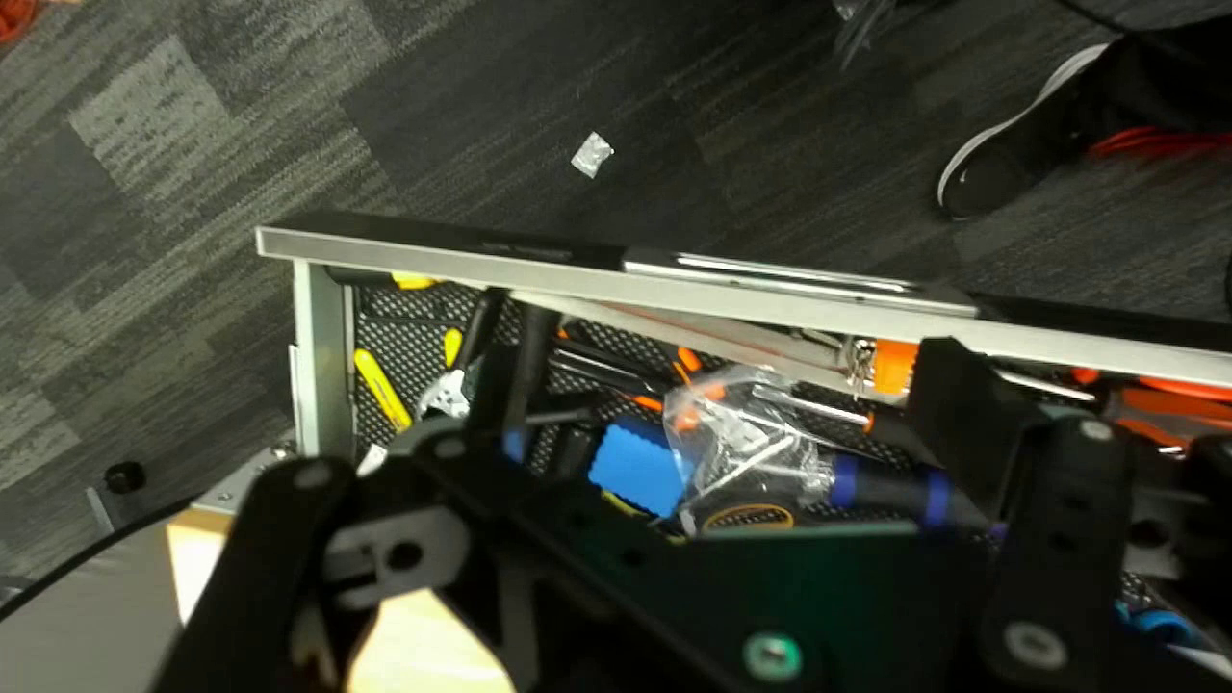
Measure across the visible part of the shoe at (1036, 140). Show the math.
Actual size ≈ 10.0 cm
Edge pixels: (1015, 115), (1057, 166)
Size in pixels = √((1057 - 1015)² + (166 - 115)²) = 66 px
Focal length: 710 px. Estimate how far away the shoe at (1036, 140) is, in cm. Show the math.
Depth = focal length · actual size / size in pixels = 710 · 10.0 / 66 = 107.6 cm
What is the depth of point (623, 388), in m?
0.499
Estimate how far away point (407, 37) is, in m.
1.214
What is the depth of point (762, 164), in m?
1.179
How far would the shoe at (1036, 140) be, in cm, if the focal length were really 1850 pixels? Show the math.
Depth = focal length · actual size / size in pixels = 1850 · 10.0 / 66 = 280.3 cm
